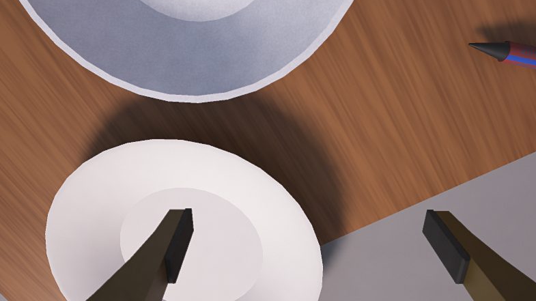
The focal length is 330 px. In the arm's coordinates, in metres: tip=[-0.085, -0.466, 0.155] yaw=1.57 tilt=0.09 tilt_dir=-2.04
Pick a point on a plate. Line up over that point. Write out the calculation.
Plate: at (229, 217)
Spot straight below the gripper: (305, 130)
Offset right in the picture ~ -0.040 m
Offset up in the picture ~ -0.050 m
Picture right, in the arm's axes = (cos(yaw), sin(yaw)) = (cos(1.57), sin(1.57)) = (0.001, 1.000)
Picture up, in the arm's axes = (-sin(yaw), cos(yaw)) = (-1.000, 0.001)
Move = offset right * picture right + offset up * picture up = -0.040 * (0.001, 1.000) + (-0.050) * (-1.000, 0.001) = (0.050, -0.040) m
Target = tip + move = (-0.085, -0.466) + (0.050, -0.040) = (-0.035, -0.506) m
Distance to move = sqrt(0.050**2 + (-0.040)**2) = 0.064 m
Lined up already (within 0.02 m)? 0.064 >= 0.02, so no
